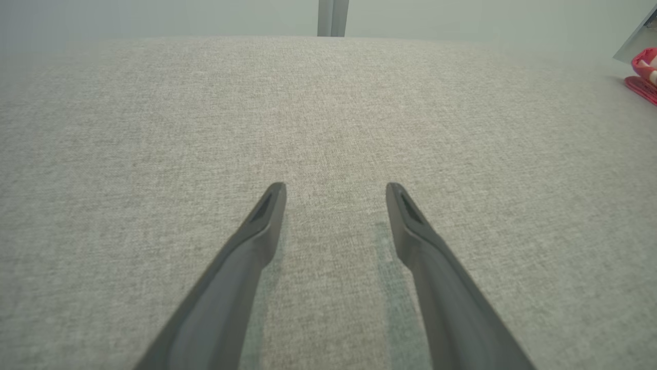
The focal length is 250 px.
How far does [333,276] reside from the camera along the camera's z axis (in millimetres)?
97

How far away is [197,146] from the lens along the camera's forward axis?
132 mm

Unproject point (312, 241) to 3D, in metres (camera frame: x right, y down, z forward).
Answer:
(-0.007, 0.025, 0.105)

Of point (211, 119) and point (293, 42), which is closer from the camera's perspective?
point (211, 119)

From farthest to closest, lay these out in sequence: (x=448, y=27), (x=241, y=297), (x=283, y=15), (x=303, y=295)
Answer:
(x=448, y=27) → (x=283, y=15) → (x=303, y=295) → (x=241, y=297)

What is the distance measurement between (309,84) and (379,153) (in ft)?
0.27

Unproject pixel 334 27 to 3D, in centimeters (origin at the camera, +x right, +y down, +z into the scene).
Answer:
(1.1, -34.1, 55.4)

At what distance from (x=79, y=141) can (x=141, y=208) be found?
65mm

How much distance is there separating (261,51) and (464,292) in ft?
0.74

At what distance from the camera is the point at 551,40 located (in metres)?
0.67

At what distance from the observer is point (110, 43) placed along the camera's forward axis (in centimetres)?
20.8

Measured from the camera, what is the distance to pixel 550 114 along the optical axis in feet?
0.63

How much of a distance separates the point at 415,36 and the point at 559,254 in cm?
62.7

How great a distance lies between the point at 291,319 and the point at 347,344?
0.02 m

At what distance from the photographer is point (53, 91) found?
154mm

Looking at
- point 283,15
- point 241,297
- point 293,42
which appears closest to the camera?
point 241,297

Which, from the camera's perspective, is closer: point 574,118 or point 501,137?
point 501,137

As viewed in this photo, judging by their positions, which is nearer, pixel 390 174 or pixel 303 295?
pixel 303 295

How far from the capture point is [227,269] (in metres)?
0.07

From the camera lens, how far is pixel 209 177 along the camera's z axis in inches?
4.71

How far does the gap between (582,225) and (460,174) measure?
0.216ft

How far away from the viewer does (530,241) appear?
11.6 centimetres

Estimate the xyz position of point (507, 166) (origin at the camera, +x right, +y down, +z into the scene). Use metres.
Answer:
(0.104, -0.009, 0.146)
